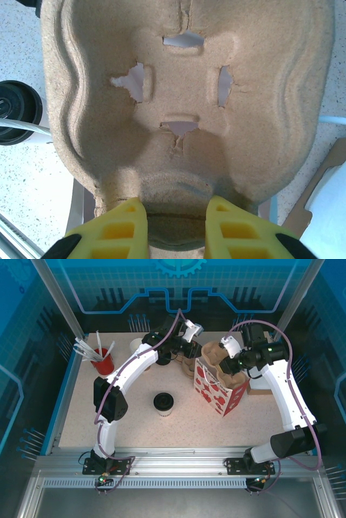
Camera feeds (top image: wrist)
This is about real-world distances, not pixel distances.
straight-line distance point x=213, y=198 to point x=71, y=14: 4 in.
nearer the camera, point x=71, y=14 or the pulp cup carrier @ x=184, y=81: Point x=71, y=14.
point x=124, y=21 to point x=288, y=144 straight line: 3 in.
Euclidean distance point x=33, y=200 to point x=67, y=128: 14 in.
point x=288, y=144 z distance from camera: 3 in.
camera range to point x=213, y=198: 3 in.
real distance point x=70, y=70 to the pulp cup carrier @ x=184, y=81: 2 in.
